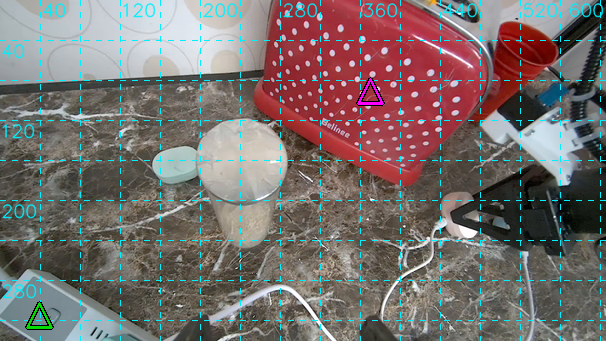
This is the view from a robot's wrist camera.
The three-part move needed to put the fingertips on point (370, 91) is 9.8 cm right, 6.2 cm up and 22.6 cm forward.
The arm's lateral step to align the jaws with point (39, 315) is 23.2 cm left.
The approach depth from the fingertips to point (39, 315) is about 9.3 cm.
